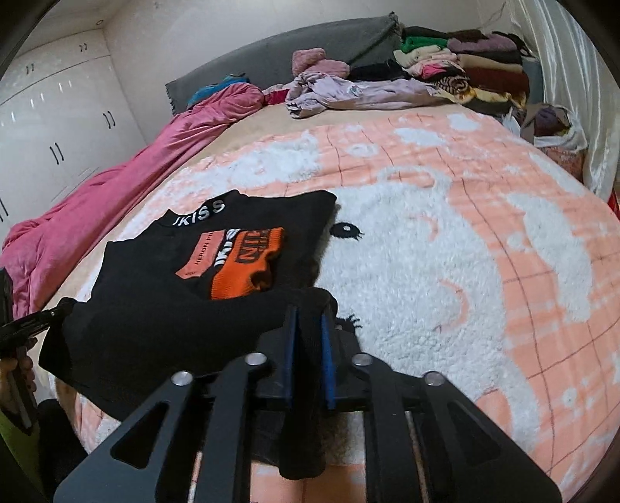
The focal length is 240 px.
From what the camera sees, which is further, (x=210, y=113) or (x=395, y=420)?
(x=210, y=113)

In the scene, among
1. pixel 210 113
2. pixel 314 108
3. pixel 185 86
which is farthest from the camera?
pixel 185 86

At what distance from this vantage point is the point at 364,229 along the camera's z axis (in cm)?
23.3

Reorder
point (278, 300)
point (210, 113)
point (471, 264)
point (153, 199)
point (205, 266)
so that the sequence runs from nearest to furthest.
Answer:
point (278, 300) → point (471, 264) → point (205, 266) → point (153, 199) → point (210, 113)

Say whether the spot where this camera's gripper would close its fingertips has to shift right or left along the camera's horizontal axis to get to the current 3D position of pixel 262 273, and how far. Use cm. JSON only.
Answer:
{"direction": "left", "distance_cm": 3.9}

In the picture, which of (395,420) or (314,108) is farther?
(314,108)

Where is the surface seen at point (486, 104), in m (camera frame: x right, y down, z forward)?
(1.093, -0.925, 0.921)

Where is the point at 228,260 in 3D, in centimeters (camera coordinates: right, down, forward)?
(-7.7, 0.6, 22.1)

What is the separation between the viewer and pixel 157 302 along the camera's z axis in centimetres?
20.6

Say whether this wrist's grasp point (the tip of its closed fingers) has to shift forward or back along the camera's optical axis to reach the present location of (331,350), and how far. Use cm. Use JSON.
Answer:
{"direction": "back", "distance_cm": 4.6}

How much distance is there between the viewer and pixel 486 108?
0.93 m

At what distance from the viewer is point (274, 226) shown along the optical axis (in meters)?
0.24

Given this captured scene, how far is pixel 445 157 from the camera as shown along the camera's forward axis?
0.983 ft

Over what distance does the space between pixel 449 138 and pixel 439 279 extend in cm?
35.4

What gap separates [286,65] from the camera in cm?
146.9

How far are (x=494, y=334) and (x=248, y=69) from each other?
2233 mm

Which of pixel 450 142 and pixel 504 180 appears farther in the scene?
pixel 450 142

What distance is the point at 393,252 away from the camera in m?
0.20

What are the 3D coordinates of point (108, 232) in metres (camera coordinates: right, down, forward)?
(-0.649, -0.071, 0.566)

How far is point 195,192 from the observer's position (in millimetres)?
458

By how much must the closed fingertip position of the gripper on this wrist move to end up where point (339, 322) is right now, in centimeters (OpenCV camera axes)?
(2.1, 1.2, 3.4)

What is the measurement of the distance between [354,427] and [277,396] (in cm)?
8.2

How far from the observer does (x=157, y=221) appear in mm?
347

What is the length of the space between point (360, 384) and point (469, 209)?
0.22m

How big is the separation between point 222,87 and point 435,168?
193.6 centimetres

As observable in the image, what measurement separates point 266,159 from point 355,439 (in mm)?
488

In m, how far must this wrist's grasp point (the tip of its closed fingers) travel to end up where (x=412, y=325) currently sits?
0.07
